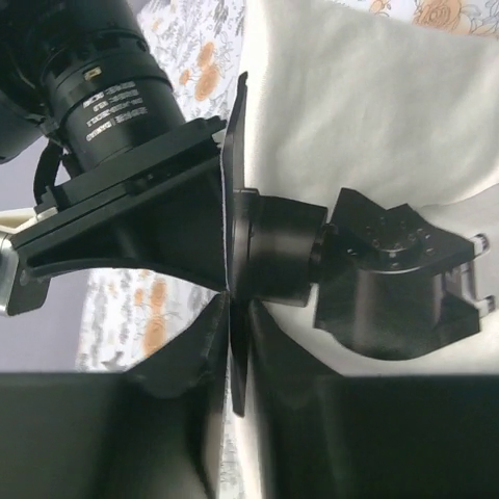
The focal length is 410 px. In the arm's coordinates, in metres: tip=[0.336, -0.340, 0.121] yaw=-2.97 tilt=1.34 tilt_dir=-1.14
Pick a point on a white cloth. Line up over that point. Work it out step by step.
White cloth: pixel (400, 113)
Spot straight below the gripper: (276, 311)
Gap right in the image: about 0.048 m
Gap up in the image: about 0.086 m
Image right, in the arm's axes = (cos(yaw), sin(yaw)) = (cos(-2.97), sin(-2.97)) = (-0.985, -0.171)
Image up, in the arm's axes = (-sin(yaw), cos(yaw)) = (0.171, -0.985)
Move = gap right * image right + gap up * image up = 0.048 * (-0.985, -0.171) + 0.086 * (0.171, -0.985) = (-0.033, -0.093) m
Goal = tip + move = (0.336, -0.340) + (-0.033, -0.093) = (0.303, -0.433) m
Distance to move = sqrt((-0.033)^2 + (-0.093)^2) = 0.099 m
Already lined up (within 0.02 m)? 0.099 >= 0.02, so no
